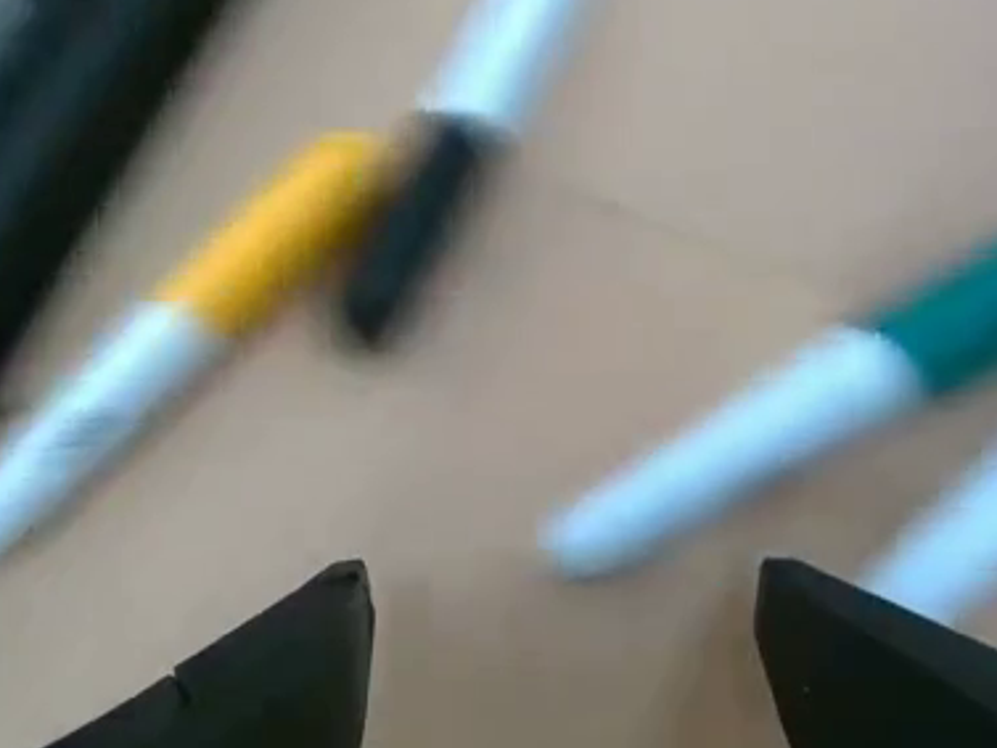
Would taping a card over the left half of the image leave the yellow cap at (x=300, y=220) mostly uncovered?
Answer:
no
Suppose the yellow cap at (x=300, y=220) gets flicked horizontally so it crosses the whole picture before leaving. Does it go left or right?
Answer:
right
